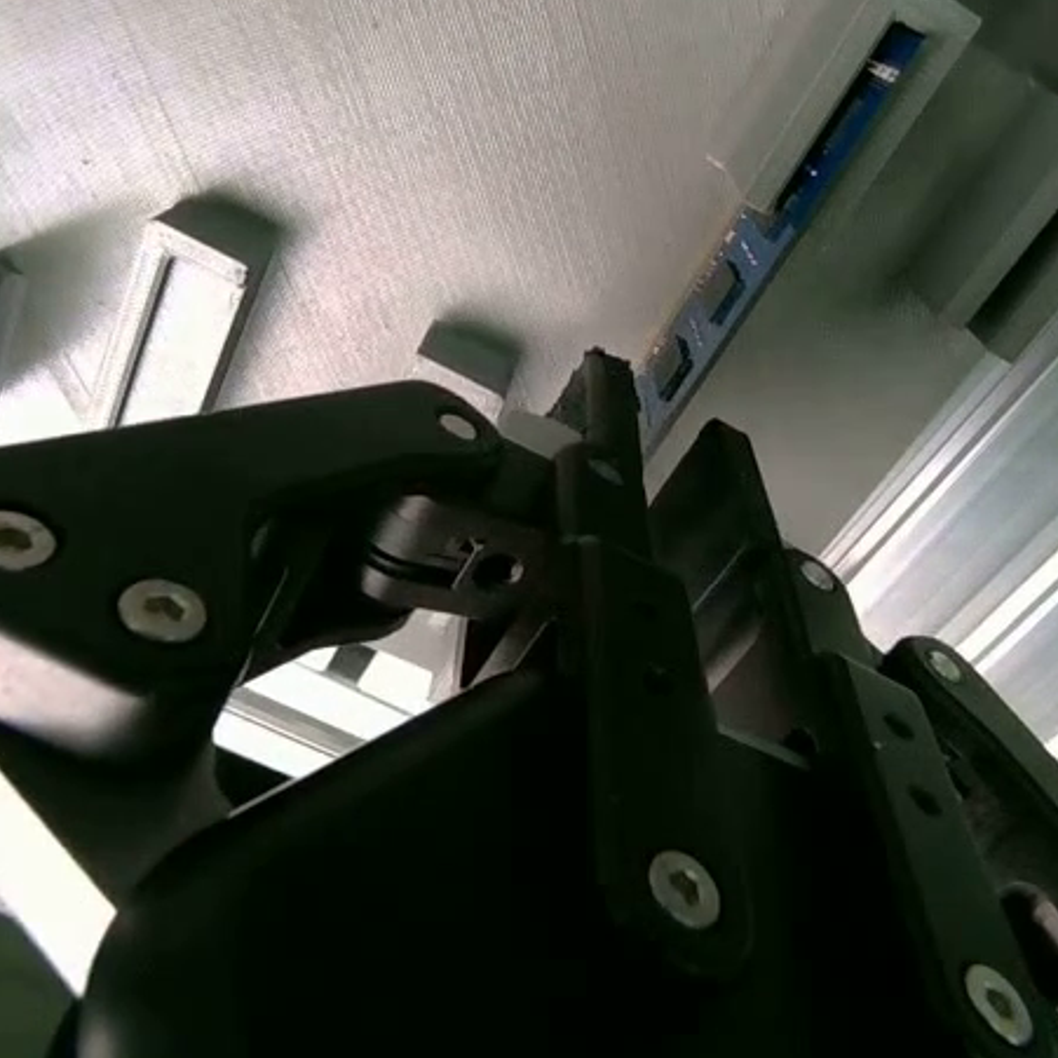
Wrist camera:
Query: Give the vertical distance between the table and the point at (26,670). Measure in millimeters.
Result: 111
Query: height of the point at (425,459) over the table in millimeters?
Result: 67
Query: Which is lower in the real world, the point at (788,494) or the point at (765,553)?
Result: point at (788,494)
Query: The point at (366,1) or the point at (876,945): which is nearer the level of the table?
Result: point at (366,1)
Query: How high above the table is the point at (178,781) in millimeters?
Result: 111
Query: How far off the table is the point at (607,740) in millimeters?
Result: 105
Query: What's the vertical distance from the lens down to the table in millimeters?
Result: 159
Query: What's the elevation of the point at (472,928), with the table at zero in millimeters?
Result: 122
